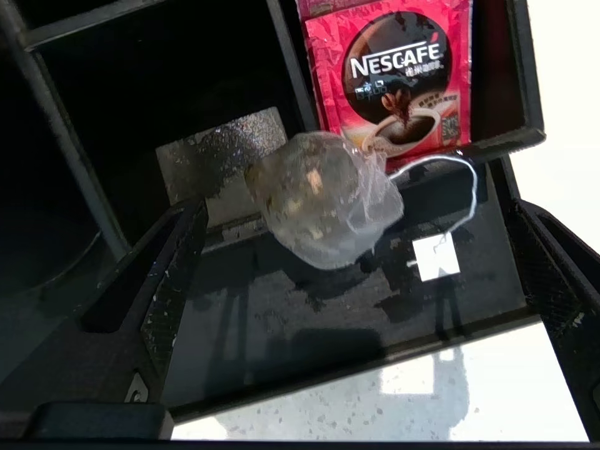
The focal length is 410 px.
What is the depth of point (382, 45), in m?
0.162
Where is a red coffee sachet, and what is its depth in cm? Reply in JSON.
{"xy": [395, 75], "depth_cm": 16.8}
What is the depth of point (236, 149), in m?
0.202
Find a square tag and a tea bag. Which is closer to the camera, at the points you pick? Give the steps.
Square tag: pixel (437, 256), depth: about 21.2 cm
Tea bag: pixel (324, 199), depth: about 12.7 cm
Compare the depths: 12.7 < 21.2
Answer: tea bag
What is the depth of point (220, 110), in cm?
20.0
